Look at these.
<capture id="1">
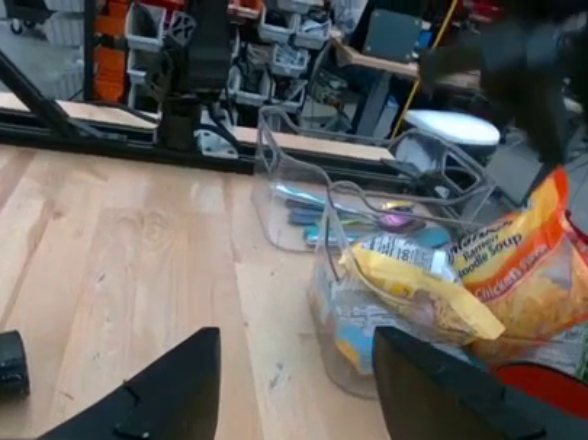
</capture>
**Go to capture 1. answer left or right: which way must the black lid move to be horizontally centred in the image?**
right

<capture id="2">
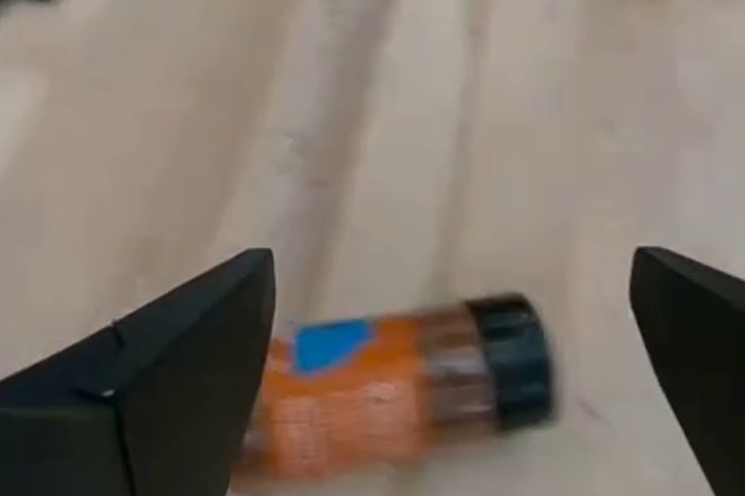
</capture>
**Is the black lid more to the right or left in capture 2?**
right

